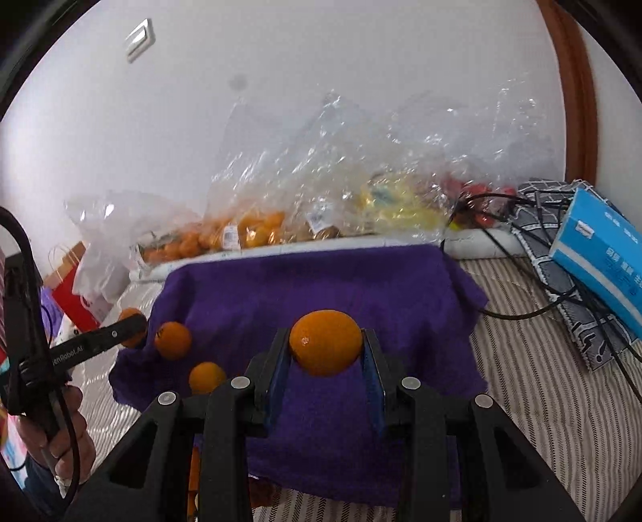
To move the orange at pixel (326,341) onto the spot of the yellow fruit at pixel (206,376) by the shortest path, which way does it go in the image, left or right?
left
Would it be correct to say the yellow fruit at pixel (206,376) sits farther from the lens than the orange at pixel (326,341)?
yes
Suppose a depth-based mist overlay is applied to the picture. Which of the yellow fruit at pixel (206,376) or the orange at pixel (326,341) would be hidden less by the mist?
the orange
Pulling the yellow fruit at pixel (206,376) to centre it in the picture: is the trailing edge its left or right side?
left
